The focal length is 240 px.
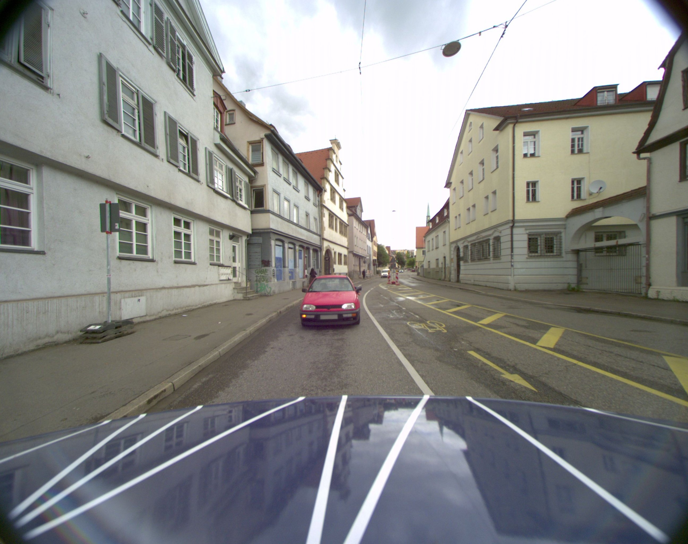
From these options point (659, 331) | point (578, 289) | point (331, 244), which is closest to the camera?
point (659, 331)

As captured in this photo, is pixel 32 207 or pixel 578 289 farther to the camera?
pixel 578 289

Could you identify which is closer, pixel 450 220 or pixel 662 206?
pixel 662 206

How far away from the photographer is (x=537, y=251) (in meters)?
15.7

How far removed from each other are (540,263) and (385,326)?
14.0 metres

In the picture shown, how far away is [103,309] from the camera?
5.63m

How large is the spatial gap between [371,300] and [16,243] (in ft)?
38.7

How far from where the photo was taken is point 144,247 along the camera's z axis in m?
7.10

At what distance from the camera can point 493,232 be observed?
17.8 meters

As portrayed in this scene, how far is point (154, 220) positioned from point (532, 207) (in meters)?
19.4

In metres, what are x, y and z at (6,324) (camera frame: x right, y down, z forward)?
(-5.67, 0.84, 4.04)

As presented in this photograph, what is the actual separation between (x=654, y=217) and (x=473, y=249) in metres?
11.3

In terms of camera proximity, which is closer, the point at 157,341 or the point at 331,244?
the point at 157,341

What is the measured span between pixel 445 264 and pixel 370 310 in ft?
76.7

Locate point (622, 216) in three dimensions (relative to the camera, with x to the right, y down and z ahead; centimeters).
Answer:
(1352, -285, 1179)

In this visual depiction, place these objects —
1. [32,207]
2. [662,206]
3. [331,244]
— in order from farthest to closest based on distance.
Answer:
[331,244] > [662,206] > [32,207]

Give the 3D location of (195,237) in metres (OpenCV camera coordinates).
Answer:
(-5.71, -1.41, 9.23)

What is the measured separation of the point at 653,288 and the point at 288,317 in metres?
15.5

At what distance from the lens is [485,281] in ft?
62.3

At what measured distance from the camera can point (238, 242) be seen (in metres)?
13.1

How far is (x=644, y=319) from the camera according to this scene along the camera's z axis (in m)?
7.50

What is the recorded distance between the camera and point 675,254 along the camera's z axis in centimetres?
967

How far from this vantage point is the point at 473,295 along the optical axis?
49.4 feet
